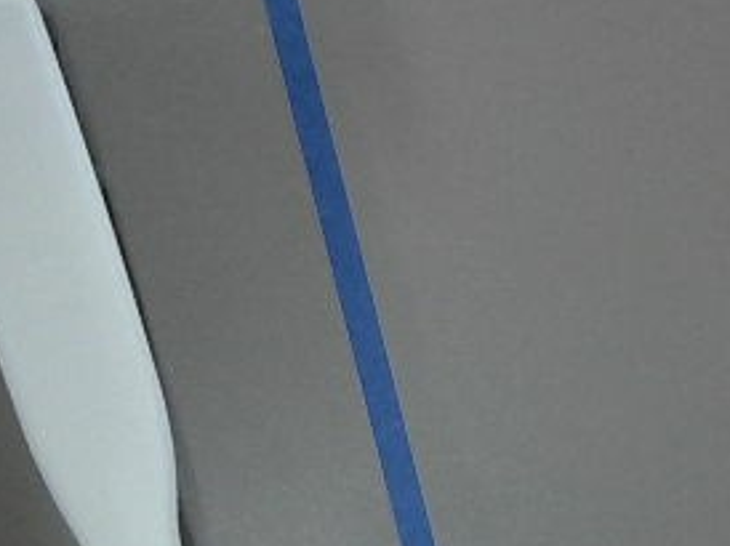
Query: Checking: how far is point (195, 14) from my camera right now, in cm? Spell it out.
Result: Thirty-seven centimetres.
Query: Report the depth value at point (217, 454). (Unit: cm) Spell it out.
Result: Thirty-eight centimetres.
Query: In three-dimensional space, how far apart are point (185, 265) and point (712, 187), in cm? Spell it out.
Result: Sixteen centimetres.
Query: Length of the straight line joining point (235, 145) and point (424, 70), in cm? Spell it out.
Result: Six centimetres.
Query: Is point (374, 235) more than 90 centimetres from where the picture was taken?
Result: No.
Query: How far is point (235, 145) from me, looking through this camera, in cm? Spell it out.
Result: Thirty-seven centimetres.
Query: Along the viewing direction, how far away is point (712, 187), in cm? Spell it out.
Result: Thirty-nine centimetres.
